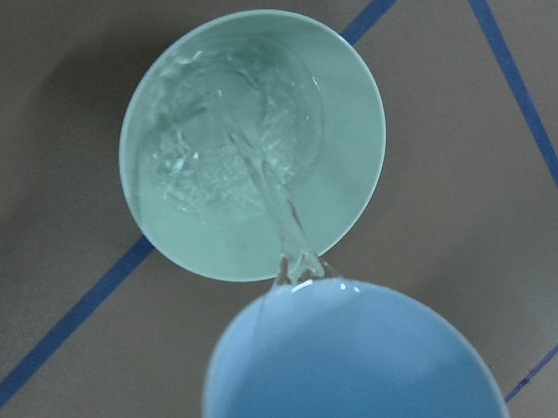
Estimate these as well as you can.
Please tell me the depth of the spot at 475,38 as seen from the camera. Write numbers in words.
twenty-seven centimetres
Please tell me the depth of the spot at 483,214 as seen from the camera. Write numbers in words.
thirty-three centimetres
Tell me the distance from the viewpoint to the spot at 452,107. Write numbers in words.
twenty-eight centimetres
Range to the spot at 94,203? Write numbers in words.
twenty-two centimetres
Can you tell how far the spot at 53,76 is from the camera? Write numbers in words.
twenty centimetres
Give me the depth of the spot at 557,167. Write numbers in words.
thirty-four centimetres
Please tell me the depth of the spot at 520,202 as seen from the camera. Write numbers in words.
thirty-four centimetres
